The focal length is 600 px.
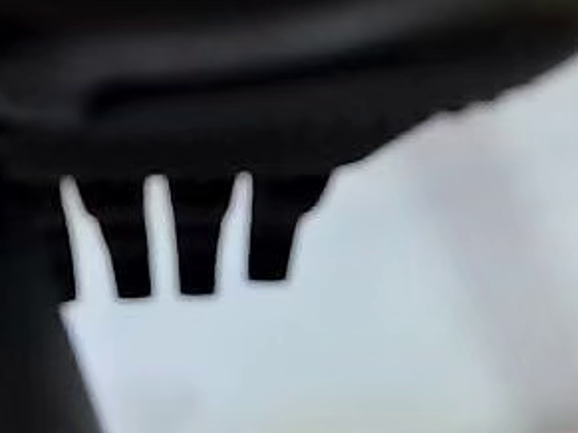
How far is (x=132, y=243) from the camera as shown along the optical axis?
141 millimetres

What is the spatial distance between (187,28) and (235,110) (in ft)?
0.03

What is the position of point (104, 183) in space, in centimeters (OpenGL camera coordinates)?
(-3.8, 0.7, -12.1)

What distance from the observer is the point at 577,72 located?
239 mm

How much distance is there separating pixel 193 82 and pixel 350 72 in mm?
13

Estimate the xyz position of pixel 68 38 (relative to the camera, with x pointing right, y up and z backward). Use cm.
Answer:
(-1.6, 1.3, -4.3)

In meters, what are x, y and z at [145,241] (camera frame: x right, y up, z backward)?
(-0.035, -0.006, -0.143)

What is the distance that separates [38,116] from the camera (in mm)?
49

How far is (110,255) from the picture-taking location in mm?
146

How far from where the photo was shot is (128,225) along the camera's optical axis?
5.28 inches

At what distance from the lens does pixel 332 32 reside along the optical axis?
0.05 m

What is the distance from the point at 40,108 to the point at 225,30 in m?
0.02

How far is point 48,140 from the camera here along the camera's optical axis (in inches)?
2.03

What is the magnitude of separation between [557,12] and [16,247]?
0.05 metres

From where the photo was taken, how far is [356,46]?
5.0 centimetres

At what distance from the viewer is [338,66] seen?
52 millimetres
